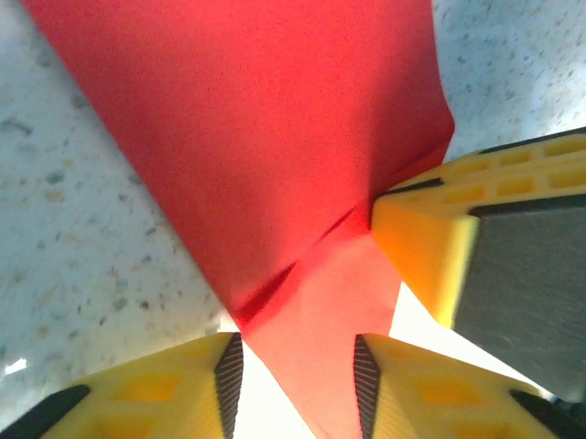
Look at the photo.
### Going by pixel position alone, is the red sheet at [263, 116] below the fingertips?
no

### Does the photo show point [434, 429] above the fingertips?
no

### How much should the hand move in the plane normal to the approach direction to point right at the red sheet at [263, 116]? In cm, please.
0.9 centimetres left, 5.5 centimetres up

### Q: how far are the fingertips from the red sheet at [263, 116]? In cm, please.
6.1 centimetres

